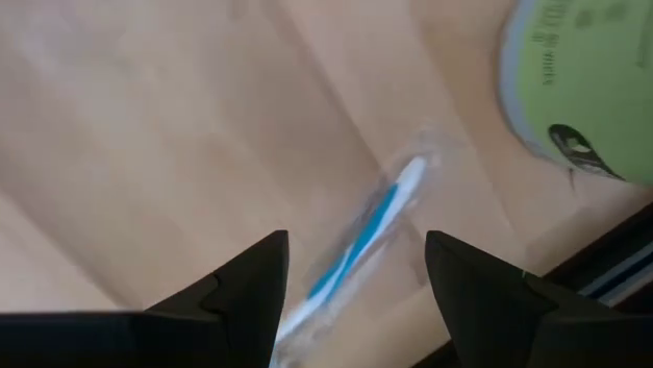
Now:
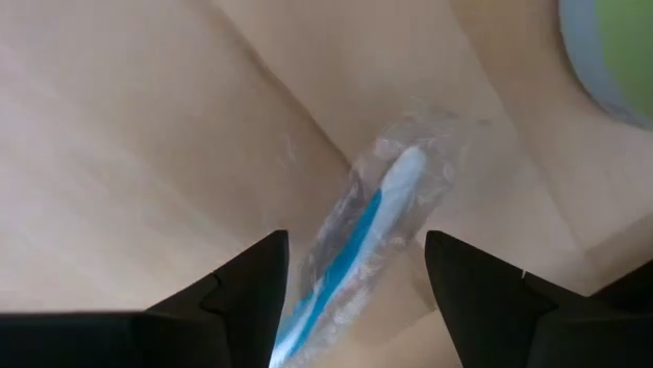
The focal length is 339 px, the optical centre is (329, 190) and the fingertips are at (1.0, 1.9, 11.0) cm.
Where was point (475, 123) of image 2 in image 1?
[455, 145]
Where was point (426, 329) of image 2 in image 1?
[418, 302]
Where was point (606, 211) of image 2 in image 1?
[536, 218]
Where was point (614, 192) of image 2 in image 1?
[539, 206]
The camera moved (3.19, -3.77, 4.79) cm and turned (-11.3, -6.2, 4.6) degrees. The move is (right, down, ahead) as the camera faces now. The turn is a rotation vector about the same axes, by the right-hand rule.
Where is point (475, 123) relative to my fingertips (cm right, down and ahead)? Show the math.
Same point in image 1: (455, 145)
Lens distortion: small
With the camera's turn undone = (455, 145) rotated by (11.3, 6.2, -4.6) degrees = (499, 57)
Disparity in y = 57 − 123 = -66 px
Pixels from centre = 57 − 190 = -133 px
Depth = (focal length × move down − pixels from centre × move ahead) ÷ disparity = (339 × (-3.77) − (-133) × 4.79) ÷ (-66) = (-1278.03 − (-637.07)) ÷ (-66) = -640.96 ÷ (-66) = 9.7 cm
Right of the camera = (x − centre x) × depth ÷ focal length = (475 − 329) × 9.7 ÷ 339 = 4.2 cm
Down from the camera = (y − centre y) × depth ÷ focal length = (123 − 190) × 9.7 ÷ 339 = -1.9 cm
Offset = (right, down, depth) − fingertips = (4.2, -1.9, 9.7) − (1.0, 1.9, 11.0) = (3.2, -3.8, -1.3) cm
Between the fingers? no
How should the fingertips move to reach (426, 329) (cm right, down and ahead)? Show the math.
Same point in image 1: (418, 302)
Lens distortion: small
With the camera's turn undone = (418, 302) rotated by (11.3, 6.2, -4.6) degrees = (460, 225)
Disparity in y = 225 − 329 = -104 px
Pixels from centre = 225 − 190 = 35 px
Depth = (focal length × move down − pixels from centre × move ahead) ÷ disparity = (339 × (-3.77) − 35 × 4.79) ÷ (-104) = (-1278.03 − 167.65) ÷ (-104) = -1445.68 ÷ (-104) = 13.9 cm
Right of the camera = (x − centre x) × depth ÷ focal length = (426 − 329) × 13.9 ÷ 339 = 4.0 cm
Down from the camera = (y − centre y) × depth ÷ focal length = (329 − 190) × 13.9 ÷ 339 = 5.7 cm
Offset = (right, down, depth) − fingertips = (4.0, 5.7, 13.9) − (1.0, 1.9, 11.0) = (3.0, 3.8, 2.9) cm
Between the fingers? no
